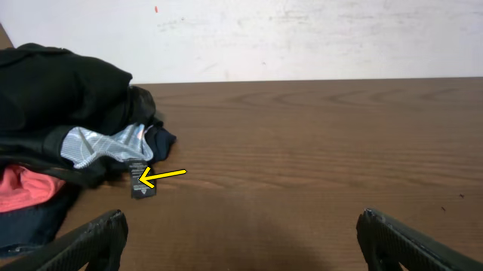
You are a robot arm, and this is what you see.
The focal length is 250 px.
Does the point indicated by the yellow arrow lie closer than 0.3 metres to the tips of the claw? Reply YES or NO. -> YES
